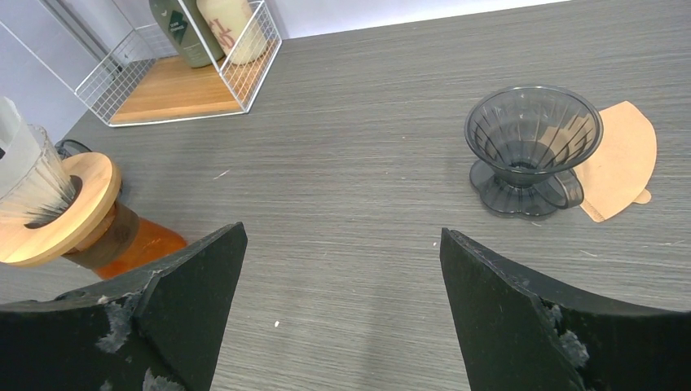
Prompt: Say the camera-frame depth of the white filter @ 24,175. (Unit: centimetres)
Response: 26.2 cm.

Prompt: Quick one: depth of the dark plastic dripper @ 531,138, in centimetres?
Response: 34.4 cm.

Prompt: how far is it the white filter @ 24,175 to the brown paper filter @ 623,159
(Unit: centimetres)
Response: 52.1 cm.

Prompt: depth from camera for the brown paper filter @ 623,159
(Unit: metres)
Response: 0.343 m.

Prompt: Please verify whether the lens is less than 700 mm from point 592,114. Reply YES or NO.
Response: YES.

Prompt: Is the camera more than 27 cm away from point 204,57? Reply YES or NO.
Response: YES.

